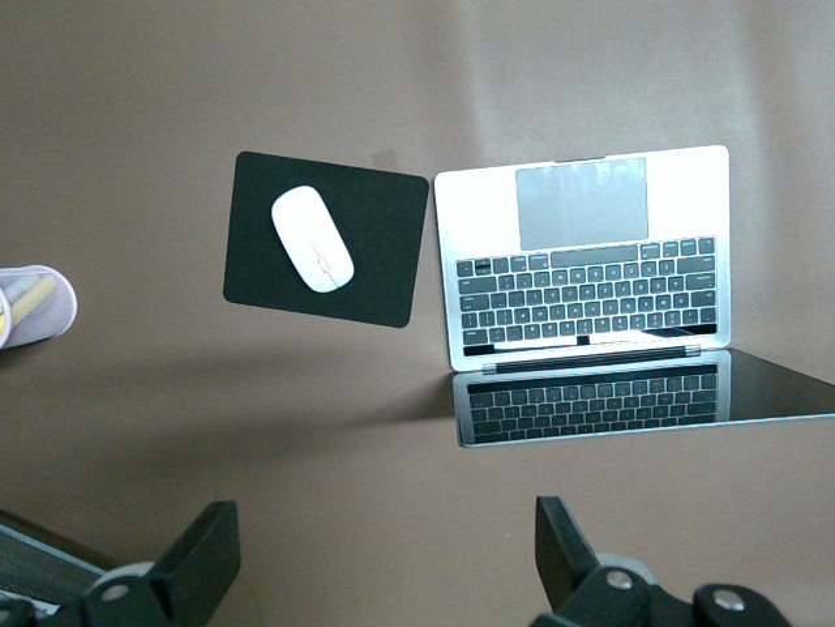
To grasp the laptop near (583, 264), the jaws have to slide right.
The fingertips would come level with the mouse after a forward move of 37 centimetres.
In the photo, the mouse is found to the left of the gripper.
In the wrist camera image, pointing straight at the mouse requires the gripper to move up.
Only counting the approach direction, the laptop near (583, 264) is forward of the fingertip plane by 38 centimetres.
